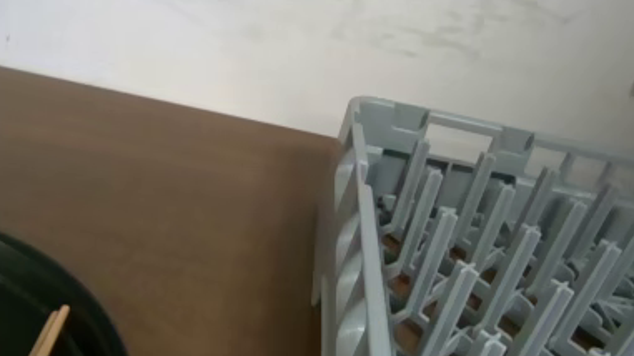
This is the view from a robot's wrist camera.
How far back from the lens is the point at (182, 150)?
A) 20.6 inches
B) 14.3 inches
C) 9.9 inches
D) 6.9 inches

A)

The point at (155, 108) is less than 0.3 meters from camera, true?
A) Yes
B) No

B)

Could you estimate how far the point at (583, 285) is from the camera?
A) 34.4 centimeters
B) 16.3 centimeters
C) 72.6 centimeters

A)

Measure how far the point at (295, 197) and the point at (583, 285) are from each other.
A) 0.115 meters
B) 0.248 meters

B)

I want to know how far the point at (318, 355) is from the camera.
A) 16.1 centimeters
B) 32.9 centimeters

B)

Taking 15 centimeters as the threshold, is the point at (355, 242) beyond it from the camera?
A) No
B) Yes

B)

